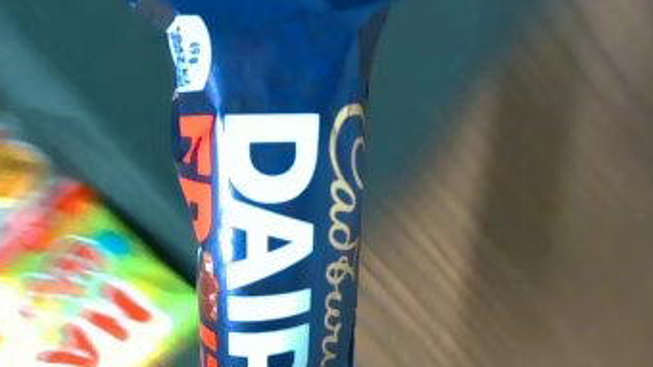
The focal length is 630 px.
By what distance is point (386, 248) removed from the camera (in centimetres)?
24.7

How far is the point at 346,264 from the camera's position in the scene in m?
0.062

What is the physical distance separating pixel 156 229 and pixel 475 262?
0.125m

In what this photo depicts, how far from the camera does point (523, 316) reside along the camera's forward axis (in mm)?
257

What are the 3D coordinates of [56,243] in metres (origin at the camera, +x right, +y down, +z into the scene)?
(-0.092, 0.020, 0.204)

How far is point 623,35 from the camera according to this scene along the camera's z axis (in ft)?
0.861

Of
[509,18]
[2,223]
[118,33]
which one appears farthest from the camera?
[509,18]

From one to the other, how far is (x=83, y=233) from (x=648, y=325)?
8.91 inches

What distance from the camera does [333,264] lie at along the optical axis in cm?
6.1

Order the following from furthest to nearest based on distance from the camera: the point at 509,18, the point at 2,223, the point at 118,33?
the point at 509,18 > the point at 118,33 > the point at 2,223

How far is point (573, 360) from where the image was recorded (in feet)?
0.858

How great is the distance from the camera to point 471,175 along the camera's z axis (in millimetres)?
253

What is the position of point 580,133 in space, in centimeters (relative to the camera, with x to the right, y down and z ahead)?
(10.0, -2.0, 26.0)

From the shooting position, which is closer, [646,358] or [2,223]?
[2,223]

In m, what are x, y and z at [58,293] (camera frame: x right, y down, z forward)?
(-0.090, 0.037, 0.200)

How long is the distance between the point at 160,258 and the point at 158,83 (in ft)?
0.209

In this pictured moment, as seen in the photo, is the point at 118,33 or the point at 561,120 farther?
the point at 561,120

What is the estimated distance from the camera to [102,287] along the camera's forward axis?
0.207 meters

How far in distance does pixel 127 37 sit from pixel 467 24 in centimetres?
12.9

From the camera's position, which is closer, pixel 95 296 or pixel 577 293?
pixel 95 296

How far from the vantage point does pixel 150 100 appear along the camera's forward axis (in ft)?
0.732

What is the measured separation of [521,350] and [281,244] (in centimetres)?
22.3

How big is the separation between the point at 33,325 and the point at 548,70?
8.44 inches
